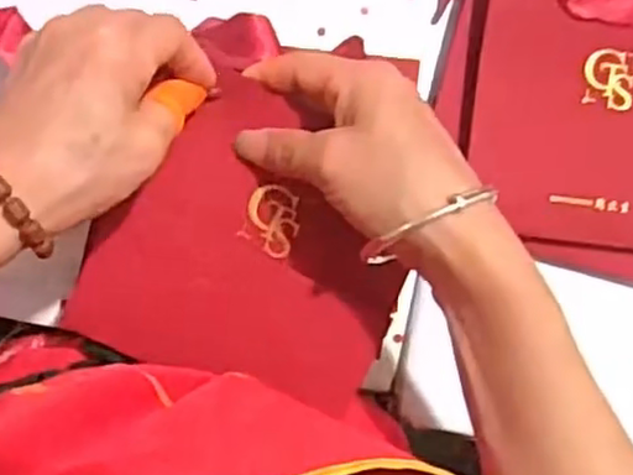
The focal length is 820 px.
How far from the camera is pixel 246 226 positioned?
0.369 m

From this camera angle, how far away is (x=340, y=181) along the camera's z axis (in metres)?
0.321

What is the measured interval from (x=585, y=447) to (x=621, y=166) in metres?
0.193

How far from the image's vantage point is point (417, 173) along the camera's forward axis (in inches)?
12.43

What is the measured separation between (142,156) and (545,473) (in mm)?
190

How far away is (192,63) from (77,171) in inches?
3.07

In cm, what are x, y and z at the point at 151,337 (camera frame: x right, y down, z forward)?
(-7.4, 4.4, 36.0)

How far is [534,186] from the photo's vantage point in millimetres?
448

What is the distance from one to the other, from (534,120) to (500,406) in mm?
184

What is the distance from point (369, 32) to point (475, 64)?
62 millimetres

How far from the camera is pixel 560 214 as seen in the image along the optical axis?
17.66 inches

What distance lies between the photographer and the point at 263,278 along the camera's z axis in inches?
14.47

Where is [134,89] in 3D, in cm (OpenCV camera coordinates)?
(-6.7, -5.4, 29.3)

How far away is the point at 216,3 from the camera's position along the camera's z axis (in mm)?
451

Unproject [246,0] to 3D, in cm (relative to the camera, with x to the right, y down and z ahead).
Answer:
(-4.0, -13.2, 45.4)

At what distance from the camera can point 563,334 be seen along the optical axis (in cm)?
31.6

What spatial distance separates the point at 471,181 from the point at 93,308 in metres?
0.173

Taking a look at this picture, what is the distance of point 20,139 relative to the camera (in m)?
0.284
